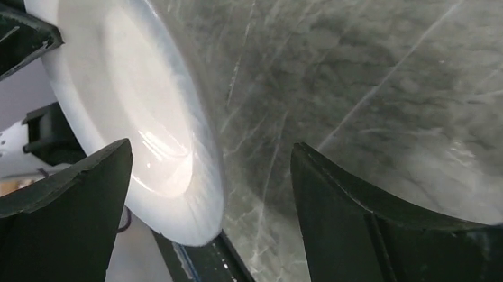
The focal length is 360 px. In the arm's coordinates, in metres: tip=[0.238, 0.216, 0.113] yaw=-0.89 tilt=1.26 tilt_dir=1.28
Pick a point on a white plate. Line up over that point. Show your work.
White plate: pixel (123, 72)
Spot straight below the gripper: (212, 148)
Gap right in the picture ~ -0.124 m
Gap up in the picture ~ 0.045 m
Picture right, in the arm's axes = (cos(yaw), sin(yaw)) = (cos(-0.89), sin(-0.89)) = (0.629, -0.777)
Picture up, in the arm's axes = (-sin(yaw), cos(yaw)) = (0.777, 0.629)
Move = gap right * picture right + gap up * picture up = -0.124 * (0.629, -0.777) + 0.045 * (0.777, 0.629) = (-0.043, 0.125) m
New position = tip + move = (0.238, 0.216) + (-0.043, 0.125) = (0.195, 0.341) m
Length of the move = sqrt((-0.043)**2 + 0.125**2) = 0.132 m
Lined up before moving (within 0.02 m)? 0.132 >= 0.02, so no
